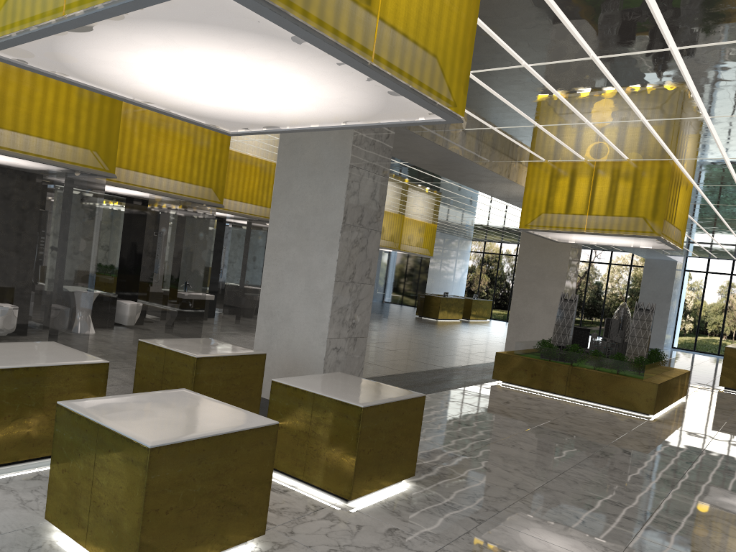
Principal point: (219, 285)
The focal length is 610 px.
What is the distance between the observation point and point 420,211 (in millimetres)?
31347

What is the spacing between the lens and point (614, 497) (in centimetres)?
824

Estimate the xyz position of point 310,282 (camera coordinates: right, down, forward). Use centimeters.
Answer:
(162, -6, 1092)

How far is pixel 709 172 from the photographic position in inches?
575

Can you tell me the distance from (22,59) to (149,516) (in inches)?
162

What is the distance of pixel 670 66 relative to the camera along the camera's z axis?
8422mm

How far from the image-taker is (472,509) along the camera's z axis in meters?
7.16

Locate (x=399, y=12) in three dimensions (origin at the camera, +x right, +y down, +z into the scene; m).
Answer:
(1.42, -2.13, 4.80)

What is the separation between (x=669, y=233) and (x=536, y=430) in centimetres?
688

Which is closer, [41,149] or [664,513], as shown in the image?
[664,513]

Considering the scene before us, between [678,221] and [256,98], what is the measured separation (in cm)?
1456

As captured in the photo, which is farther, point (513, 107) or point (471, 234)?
point (471, 234)

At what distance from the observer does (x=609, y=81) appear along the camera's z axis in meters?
9.30

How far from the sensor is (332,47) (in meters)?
4.27

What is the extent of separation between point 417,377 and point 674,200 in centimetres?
732

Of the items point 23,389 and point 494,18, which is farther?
point 494,18

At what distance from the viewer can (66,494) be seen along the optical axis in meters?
5.19

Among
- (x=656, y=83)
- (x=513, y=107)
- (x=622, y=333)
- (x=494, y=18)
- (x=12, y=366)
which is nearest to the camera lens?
(x=12, y=366)

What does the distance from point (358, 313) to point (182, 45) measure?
24.7ft

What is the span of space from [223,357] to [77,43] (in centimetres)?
505

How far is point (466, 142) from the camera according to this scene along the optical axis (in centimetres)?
1364

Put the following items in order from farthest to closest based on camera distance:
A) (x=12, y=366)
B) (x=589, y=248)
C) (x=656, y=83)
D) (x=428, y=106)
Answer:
(x=589, y=248), (x=656, y=83), (x=12, y=366), (x=428, y=106)

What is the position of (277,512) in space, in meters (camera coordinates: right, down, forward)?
(0.60, 2.37, 6.40)
